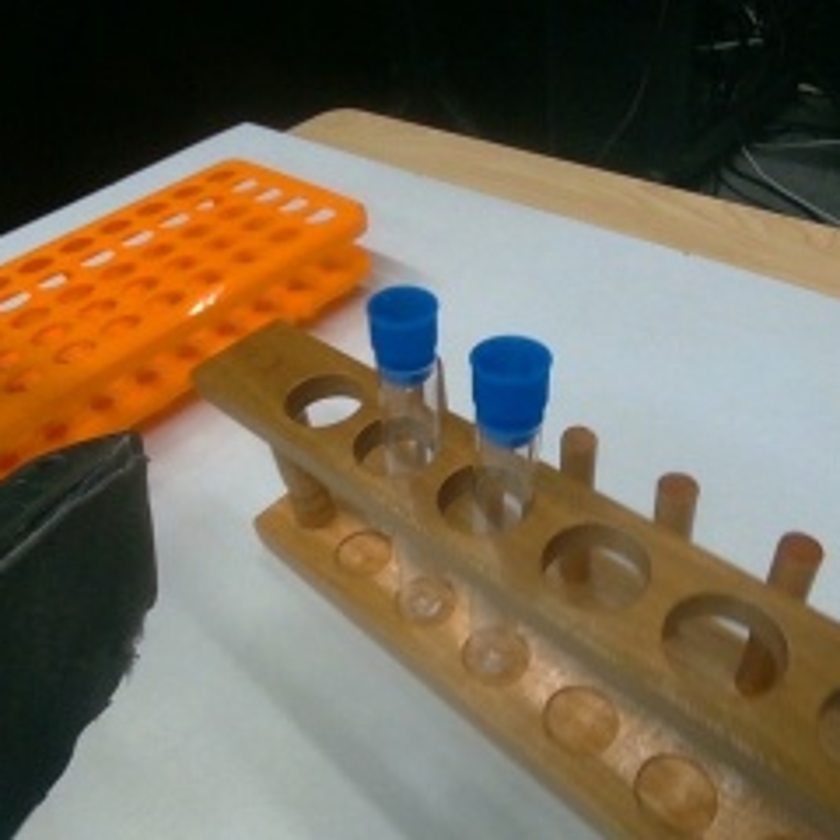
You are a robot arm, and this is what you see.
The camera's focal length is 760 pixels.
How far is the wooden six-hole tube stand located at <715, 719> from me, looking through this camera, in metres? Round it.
~0.13 metres
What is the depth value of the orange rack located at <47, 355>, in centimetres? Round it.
~31 centimetres
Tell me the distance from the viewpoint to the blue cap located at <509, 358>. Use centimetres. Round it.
~15 centimetres
